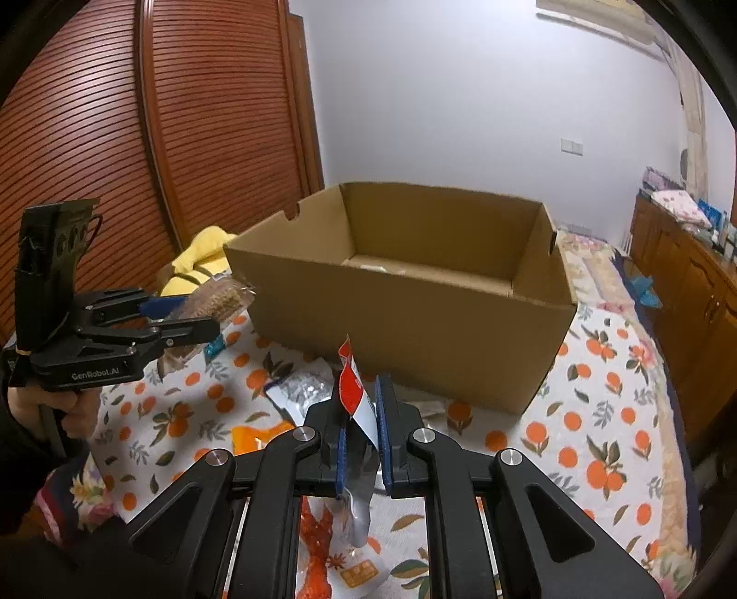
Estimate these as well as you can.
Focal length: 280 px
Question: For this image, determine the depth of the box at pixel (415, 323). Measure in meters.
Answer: It's roughly 0.198 m from the lens.

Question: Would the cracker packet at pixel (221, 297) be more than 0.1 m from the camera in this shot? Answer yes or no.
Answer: Yes.

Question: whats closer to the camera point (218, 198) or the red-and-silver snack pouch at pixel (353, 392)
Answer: It's the red-and-silver snack pouch at pixel (353, 392).

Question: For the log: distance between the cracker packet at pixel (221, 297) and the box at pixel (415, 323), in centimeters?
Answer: About 13.9 cm.

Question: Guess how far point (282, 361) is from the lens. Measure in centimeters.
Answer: 29.7 cm or so.

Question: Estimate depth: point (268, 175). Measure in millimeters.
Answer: Close to 1055 mm.

